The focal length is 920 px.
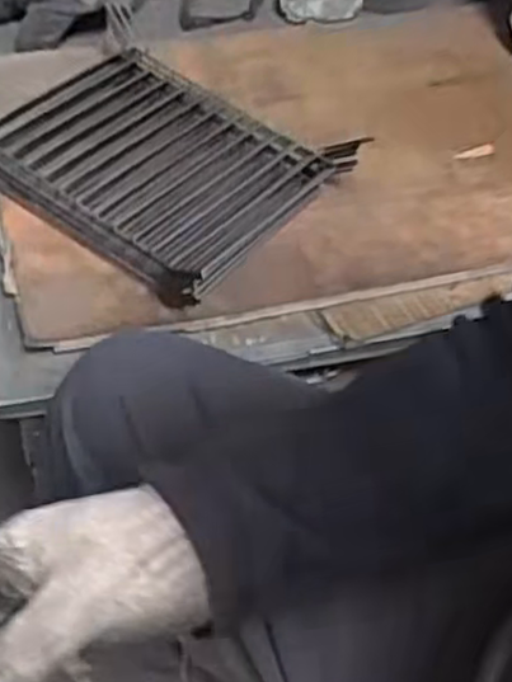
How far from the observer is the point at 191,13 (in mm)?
997

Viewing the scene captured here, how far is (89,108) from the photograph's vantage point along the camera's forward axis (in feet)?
2.713

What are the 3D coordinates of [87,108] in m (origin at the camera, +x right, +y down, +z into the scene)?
(-0.151, -0.207, 0.827)

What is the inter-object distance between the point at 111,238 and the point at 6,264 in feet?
0.302

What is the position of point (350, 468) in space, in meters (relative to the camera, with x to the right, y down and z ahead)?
(0.047, 0.064, 0.457)

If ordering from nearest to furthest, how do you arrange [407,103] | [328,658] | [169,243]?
1. [328,658]
2. [169,243]
3. [407,103]

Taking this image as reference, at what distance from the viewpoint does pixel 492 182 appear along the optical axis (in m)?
0.857

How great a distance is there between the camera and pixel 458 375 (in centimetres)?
47.1

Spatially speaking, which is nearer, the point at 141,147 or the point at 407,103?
the point at 141,147

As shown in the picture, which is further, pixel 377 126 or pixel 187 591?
pixel 377 126

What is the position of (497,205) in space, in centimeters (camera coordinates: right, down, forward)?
(22.0, -12.4, 84.1)

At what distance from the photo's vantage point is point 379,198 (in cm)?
83.6

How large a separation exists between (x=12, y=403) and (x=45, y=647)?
31.0 centimetres

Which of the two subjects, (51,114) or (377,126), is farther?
(377,126)

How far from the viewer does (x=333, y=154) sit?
0.796m

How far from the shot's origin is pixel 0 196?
0.786 metres

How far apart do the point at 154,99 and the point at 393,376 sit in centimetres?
46.7

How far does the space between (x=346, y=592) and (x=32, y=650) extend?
0.599ft

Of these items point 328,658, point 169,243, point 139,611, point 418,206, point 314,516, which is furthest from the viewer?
point 418,206

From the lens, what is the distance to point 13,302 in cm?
73.3

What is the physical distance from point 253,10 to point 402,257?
0.393m

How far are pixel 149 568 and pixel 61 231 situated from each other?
0.409 metres

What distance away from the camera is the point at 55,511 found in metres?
0.433
